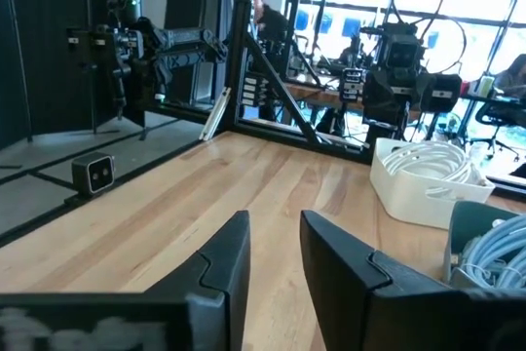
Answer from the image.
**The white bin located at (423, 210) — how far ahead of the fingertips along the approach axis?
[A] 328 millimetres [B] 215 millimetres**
A

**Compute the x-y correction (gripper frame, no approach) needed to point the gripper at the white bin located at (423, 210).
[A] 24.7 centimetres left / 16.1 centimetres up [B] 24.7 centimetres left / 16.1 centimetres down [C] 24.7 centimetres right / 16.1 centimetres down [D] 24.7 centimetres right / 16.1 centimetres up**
C

